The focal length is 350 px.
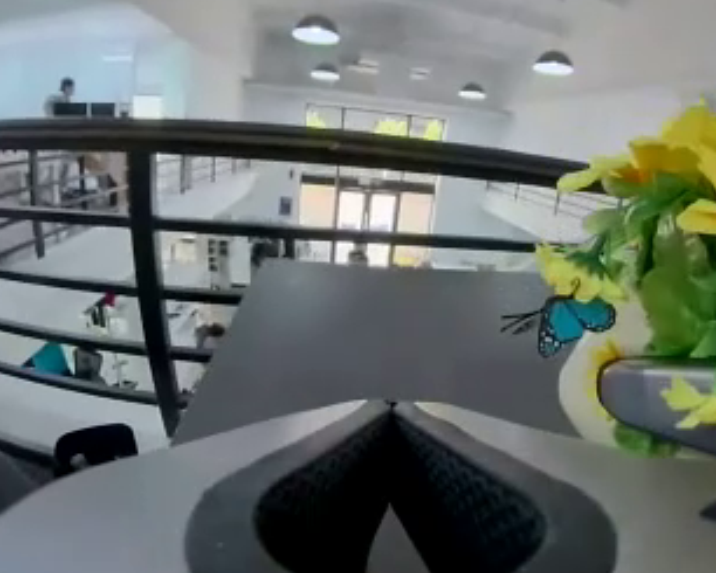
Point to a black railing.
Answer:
(148,141)

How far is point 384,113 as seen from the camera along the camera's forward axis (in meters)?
6.335

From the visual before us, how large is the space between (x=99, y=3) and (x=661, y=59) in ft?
24.847

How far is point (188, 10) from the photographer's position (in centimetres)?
332.7

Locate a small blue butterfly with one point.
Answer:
(569, 321)

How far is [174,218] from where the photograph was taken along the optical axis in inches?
31.07

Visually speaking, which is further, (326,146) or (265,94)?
(265,94)

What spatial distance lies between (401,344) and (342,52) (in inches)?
255.92

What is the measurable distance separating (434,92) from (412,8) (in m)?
1.792

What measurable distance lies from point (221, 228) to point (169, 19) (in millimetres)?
4009

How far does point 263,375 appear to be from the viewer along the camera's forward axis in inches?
14.78

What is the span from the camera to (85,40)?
3605 mm

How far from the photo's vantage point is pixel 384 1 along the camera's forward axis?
4476 mm

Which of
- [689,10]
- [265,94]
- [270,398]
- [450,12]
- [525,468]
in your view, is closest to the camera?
[525,468]

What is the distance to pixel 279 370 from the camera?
1.265ft

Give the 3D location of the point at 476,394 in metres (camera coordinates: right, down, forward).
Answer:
(0.125, 0.119, 0.369)

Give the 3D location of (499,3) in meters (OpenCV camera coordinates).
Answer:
(2.125, -4.272, 4.086)

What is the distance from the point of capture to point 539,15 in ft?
13.567

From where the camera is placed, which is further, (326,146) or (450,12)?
(450,12)
